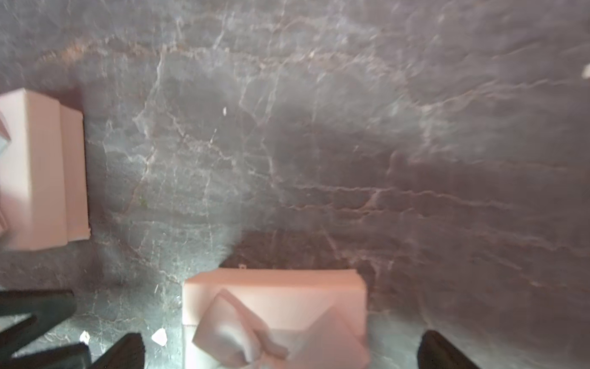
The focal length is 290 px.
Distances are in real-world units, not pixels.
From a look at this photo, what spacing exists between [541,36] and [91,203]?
246 millimetres

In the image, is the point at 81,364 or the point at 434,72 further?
the point at 434,72

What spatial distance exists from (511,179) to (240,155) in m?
0.13

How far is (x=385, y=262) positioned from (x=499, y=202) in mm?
57

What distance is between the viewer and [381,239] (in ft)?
0.47

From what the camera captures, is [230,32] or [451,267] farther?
[230,32]

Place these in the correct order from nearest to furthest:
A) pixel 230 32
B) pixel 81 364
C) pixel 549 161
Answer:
pixel 81 364 < pixel 549 161 < pixel 230 32

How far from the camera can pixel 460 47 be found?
0.14 metres

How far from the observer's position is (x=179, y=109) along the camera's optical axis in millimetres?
159

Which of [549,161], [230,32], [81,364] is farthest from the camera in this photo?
[230,32]

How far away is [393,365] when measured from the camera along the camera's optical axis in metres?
0.14

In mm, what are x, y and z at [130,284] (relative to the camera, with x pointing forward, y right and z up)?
(156, -94, -53)

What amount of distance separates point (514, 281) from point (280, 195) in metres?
0.11

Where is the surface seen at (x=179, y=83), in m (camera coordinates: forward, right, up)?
(0.160, -0.066, 0.053)

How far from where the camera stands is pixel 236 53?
6.18 inches

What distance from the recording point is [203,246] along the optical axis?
0.15 meters

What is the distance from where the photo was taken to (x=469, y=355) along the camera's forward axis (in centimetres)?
13.5

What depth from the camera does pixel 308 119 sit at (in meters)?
0.15

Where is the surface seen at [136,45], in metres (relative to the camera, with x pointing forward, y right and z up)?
(0.165, -0.094, 0.077)

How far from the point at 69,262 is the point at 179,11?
0.15 meters

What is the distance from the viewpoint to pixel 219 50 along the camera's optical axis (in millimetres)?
158

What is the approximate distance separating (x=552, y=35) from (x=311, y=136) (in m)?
0.12
